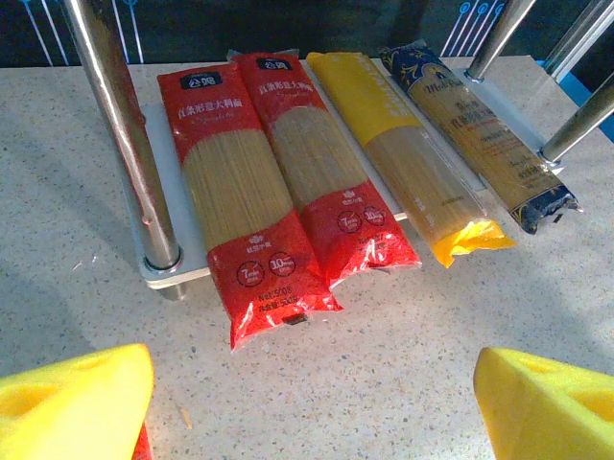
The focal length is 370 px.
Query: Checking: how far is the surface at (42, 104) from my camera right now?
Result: 440 millimetres
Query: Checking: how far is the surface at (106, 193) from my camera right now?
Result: 393 millimetres
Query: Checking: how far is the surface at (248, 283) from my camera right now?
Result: 271 millimetres
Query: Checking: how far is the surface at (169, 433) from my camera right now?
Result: 289 millimetres
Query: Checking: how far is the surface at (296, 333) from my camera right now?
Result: 350 millimetres
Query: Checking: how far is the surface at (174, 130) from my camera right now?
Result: 351 millimetres
